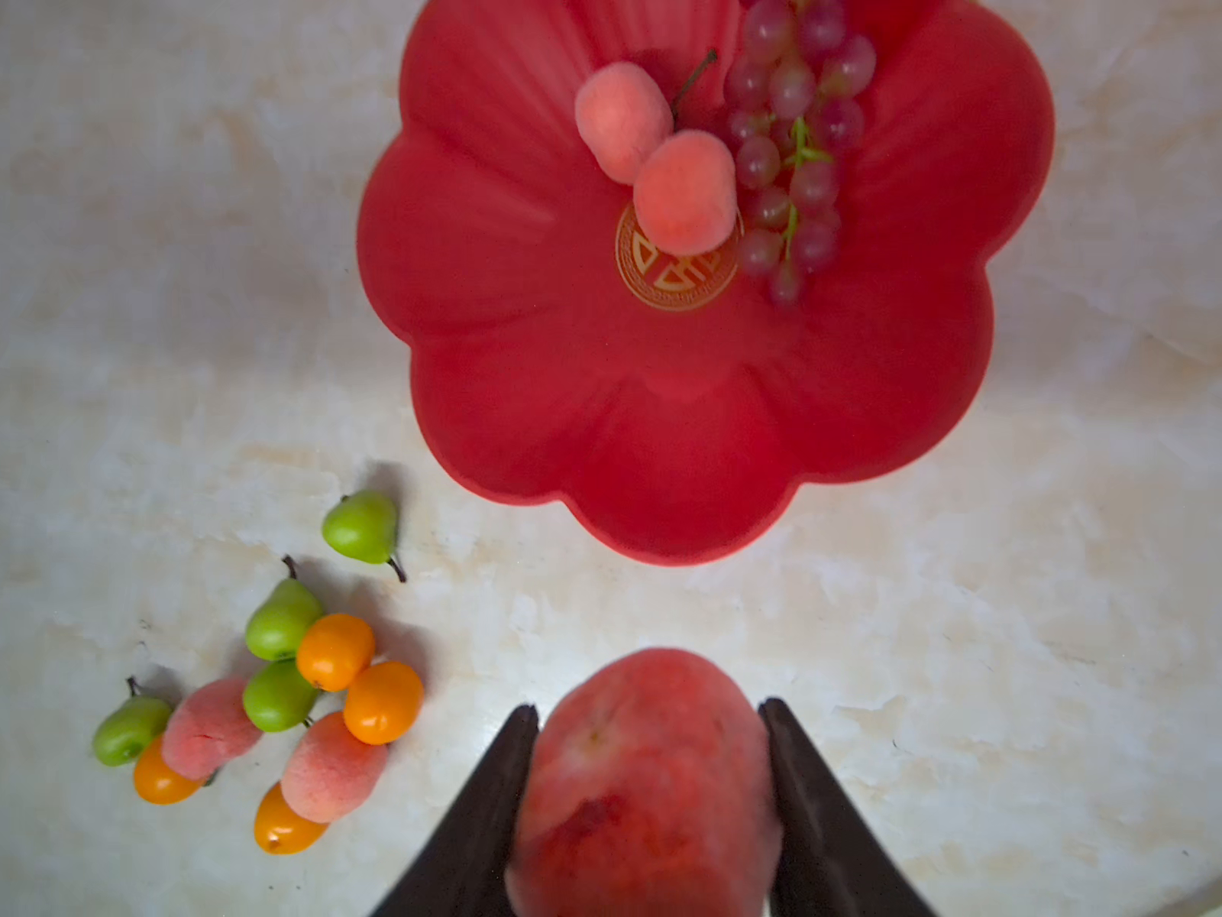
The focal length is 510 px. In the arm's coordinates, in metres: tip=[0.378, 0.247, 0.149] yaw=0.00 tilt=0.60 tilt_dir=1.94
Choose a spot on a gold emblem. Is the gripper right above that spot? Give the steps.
Gold emblem: pixel (676, 288)
Spot straight below the gripper: (645, 729)
Gap right in the picture ≈ -0.018 m (as if seen from straight overhead; perspective puts the point's pixel right of the landing spot)
Gap up in the picture ≈ 0.126 m
Picture right, in the arm's axes = (cos(yaw), sin(yaw)) = (cos(0.00), sin(0.00)) = (1.000, 0.000)
Picture up, in the arm's axes = (-sin(yaw), cos(yaw)) = (0.000, 1.000)
Move = gap right × picture right + gap up × picture up = -0.018 × (1.000, 0.000) + 0.126 × (0.000, 1.000) = (-0.018, 0.126) m
New position = tip + move = (0.378, 0.247) + (-0.018, 0.126) = (0.360, 0.373) m
Length of the move = √((-0.018)² + 0.126²) = 0.127 m
Lined up (within 0.02 m)? 0.127 ≥ 0.02, so no
